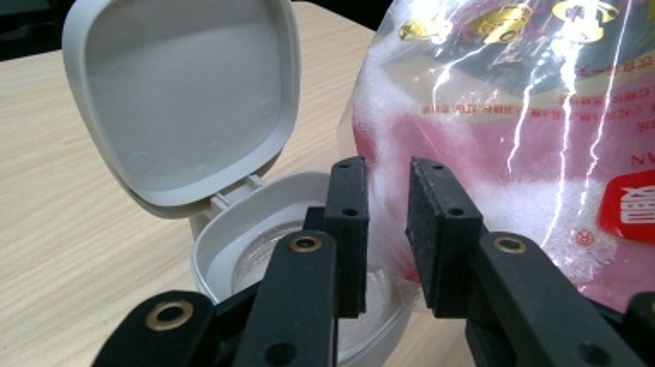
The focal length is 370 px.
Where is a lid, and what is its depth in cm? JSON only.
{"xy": [182, 50], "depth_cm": 11.6}
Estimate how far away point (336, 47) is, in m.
0.504
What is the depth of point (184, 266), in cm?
23.6
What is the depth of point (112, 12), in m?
0.092
